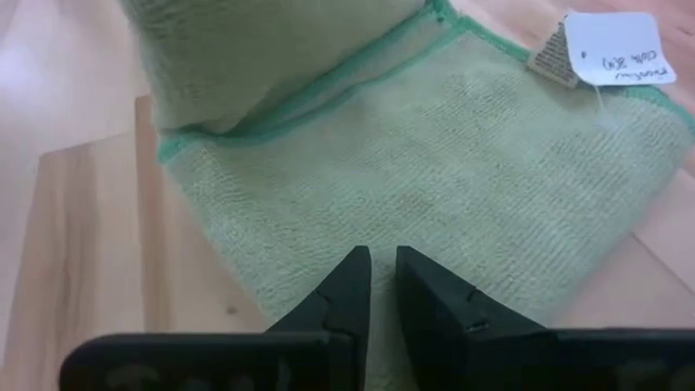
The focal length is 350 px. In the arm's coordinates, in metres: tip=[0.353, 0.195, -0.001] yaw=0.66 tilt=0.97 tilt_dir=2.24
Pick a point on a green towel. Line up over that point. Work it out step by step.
Green towel: at (432, 152)
Spot straight below the gripper: (380, 273)
Error right in the picture ~ 0.024 m
Error up in the picture ~ 0.050 m
Picture right, in the arm's axes = (cos(yaw), sin(yaw)) = (cos(0.66), sin(0.66)) = (0.790, 0.613)
Picture up, in the arm's axes = (-sin(yaw), cos(yaw)) = (-0.613, 0.790)
Move = error right * picture right + error up * picture up = 0.024 * (0.790, 0.613) + 0.050 * (-0.613, 0.790) = (-0.012, 0.054) m
New position = tip + move = (0.353, 0.195) + (-0.012, 0.054) = (0.341, 0.249) m
Length of the move = sqrt((-0.012)**2 + 0.054**2) = 0.055 m
Lined up already (within 0.02 m)? 0.055 >= 0.02, so no
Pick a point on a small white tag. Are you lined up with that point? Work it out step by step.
Small white tag: at (614, 42)
Spot straight below the gripper: (380, 273)
Error right in the picture ~ 0.107 m
Error up in the picture ~ 0.098 m
Picture right, in the arm's axes = (cos(yaw), sin(yaw)) = (cos(0.66), sin(0.66)) = (0.790, 0.613)
Picture up, in the arm's axes = (-sin(yaw), cos(yaw)) = (-0.613, 0.790)
Move = error right * picture right + error up * picture up = 0.107 * (0.790, 0.613) + 0.098 * (-0.613, 0.790) = (0.024, 0.143) m
New position = tip + move = (0.353, 0.195) + (0.024, 0.143) = (0.377, 0.338) m
Length of the move = sqrt(0.024**2 + 0.143**2) = 0.145 m
Lined up (within 0.02 m)? 0.145 >= 0.02, so no
